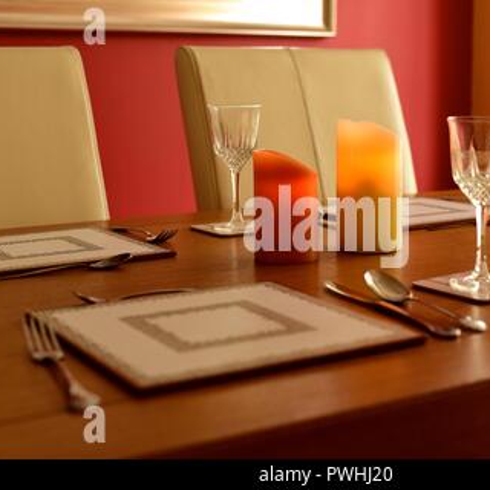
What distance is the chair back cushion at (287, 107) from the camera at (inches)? Looks like 97.8 inches.
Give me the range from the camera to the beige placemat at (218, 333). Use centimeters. Estimated at 131.1 centimeters.
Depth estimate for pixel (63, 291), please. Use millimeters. Roughly 1520 millimeters from the viewpoint.
